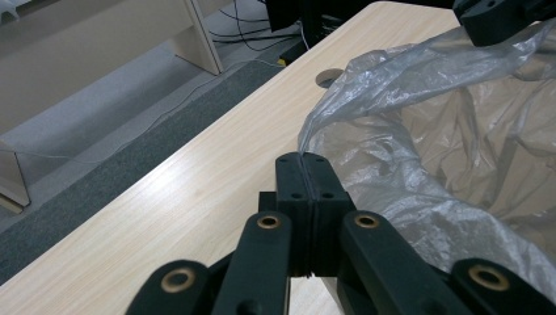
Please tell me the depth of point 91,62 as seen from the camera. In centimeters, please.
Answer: 126.5 centimeters
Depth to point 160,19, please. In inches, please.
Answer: 54.2 inches
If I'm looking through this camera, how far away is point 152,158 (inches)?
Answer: 53.8 inches
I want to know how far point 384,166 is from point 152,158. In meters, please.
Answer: 1.375 meters
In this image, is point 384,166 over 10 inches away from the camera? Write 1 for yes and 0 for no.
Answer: 0
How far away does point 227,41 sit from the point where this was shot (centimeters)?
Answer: 199.1 centimeters
